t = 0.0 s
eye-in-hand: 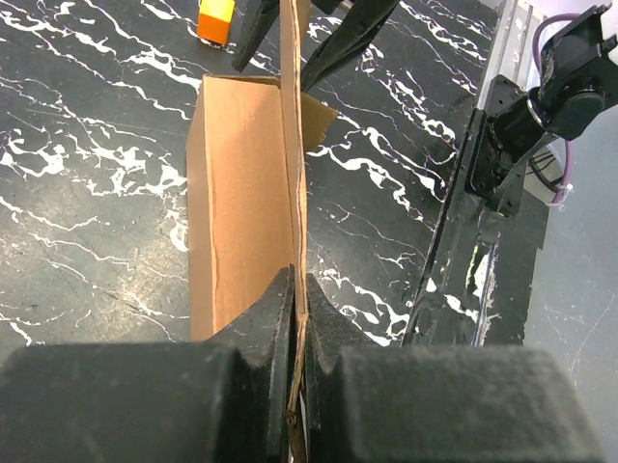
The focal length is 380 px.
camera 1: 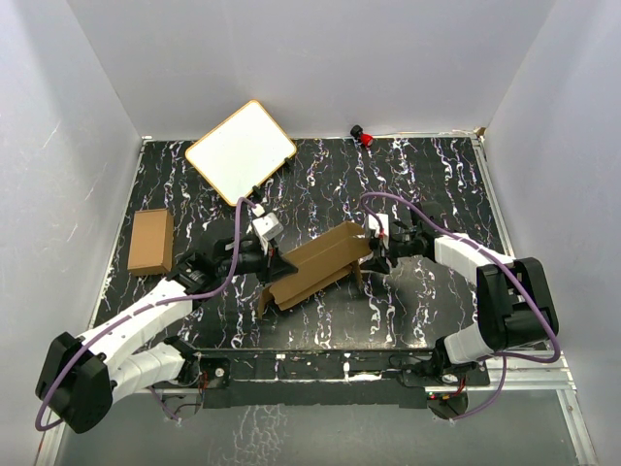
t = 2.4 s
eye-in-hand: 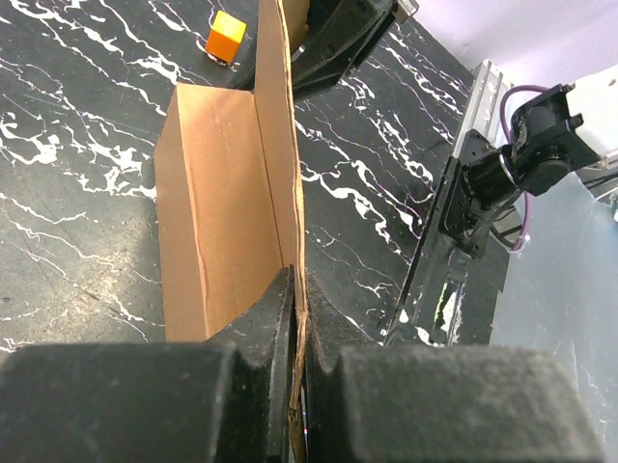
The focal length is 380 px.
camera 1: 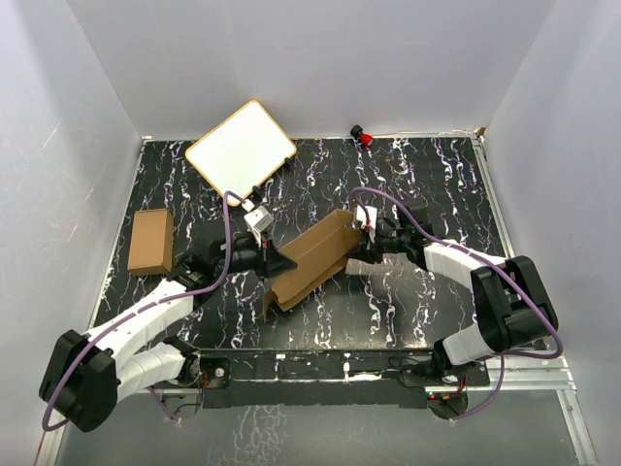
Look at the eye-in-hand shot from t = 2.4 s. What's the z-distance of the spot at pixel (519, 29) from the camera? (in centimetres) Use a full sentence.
The spot at pixel (519, 29) is at a depth of 59.2 centimeters.
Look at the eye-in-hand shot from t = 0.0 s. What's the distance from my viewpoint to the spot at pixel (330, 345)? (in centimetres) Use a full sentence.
The spot at pixel (330, 345) is at a depth of 7.7 centimeters.
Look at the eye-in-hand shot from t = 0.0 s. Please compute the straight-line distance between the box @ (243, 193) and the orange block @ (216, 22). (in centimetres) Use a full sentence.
The vector from the box @ (243, 193) to the orange block @ (216, 22) has a length of 21.9 centimeters.
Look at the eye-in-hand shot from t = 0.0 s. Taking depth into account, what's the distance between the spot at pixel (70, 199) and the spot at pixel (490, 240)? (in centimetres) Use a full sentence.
The spot at pixel (70, 199) and the spot at pixel (490, 240) sit about 39.5 centimeters from each other.
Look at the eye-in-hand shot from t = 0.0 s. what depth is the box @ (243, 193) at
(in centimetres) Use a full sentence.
The distance from the camera to the box @ (243, 193) comes out to 21.7 centimeters.
